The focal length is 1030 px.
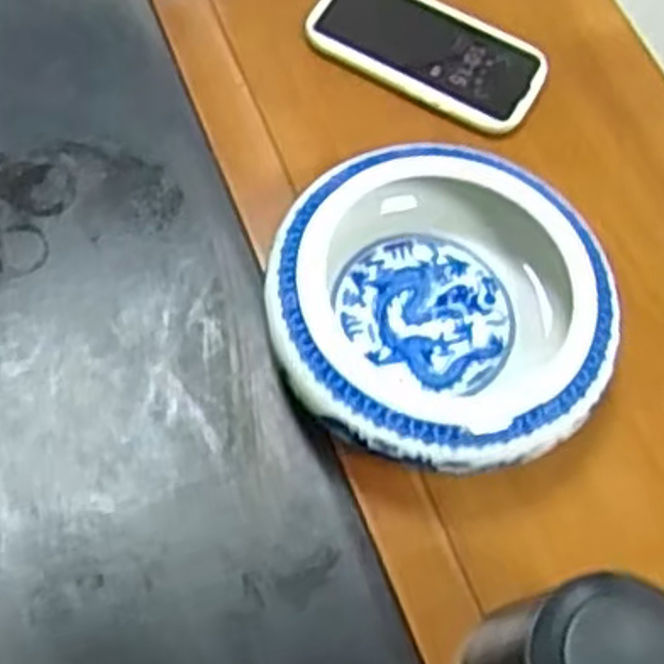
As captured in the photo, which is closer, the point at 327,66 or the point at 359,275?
the point at 359,275

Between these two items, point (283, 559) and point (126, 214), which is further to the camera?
point (126, 214)

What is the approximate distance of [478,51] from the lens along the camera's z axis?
707 mm

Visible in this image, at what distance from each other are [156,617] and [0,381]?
167 mm

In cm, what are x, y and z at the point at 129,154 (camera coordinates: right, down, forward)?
(-13.6, -11.9, 67.5)

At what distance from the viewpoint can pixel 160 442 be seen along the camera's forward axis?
1.994ft

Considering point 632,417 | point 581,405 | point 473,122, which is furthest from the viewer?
point 473,122

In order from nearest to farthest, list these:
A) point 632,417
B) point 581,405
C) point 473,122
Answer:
point 581,405
point 632,417
point 473,122

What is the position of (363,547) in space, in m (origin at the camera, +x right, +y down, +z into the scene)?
(0.017, 0.121, 0.591)

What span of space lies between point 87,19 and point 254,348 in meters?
0.276

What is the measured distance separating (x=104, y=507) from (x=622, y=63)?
45.7cm

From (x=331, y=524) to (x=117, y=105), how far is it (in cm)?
31.4

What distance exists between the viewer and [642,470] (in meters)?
0.615

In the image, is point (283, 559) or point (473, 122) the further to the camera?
point (473, 122)

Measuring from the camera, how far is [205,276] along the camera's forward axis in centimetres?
63.9

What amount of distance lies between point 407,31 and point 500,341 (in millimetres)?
235

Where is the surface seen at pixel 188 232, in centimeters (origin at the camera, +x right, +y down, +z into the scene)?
(-9.2, -6.4, 65.3)

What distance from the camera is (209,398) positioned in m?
0.617

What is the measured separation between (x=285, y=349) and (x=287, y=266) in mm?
49

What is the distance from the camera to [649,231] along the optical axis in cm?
67.8

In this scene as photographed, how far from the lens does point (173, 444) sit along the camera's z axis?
1.993 feet

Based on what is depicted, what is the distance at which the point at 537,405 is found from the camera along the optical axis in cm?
55.8

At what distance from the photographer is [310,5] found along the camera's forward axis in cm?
71.4
